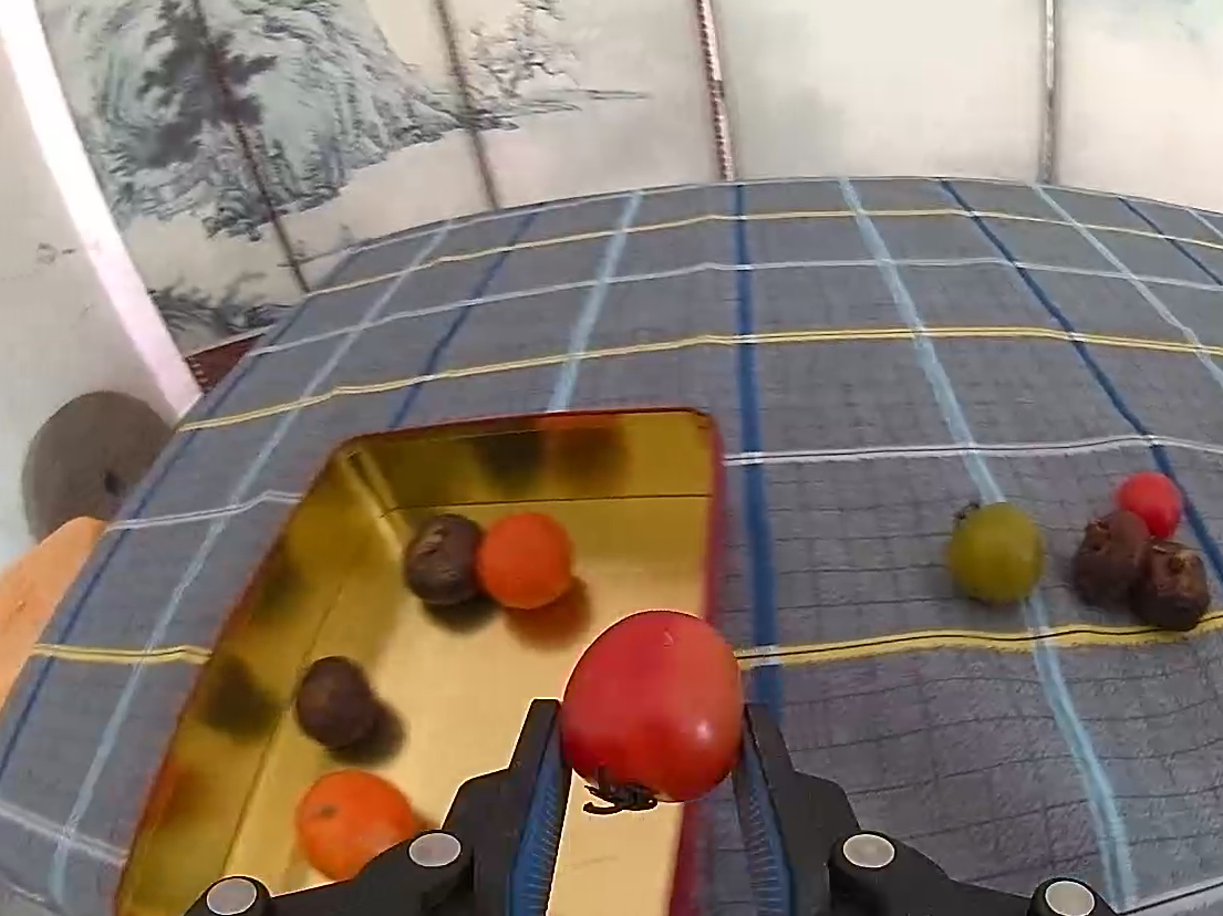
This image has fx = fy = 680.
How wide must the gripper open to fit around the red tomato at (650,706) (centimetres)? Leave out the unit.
2.9

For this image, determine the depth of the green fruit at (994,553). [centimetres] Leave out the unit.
21.8

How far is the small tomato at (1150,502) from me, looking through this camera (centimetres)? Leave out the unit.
22.3

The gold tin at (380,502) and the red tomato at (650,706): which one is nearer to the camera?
red tomato

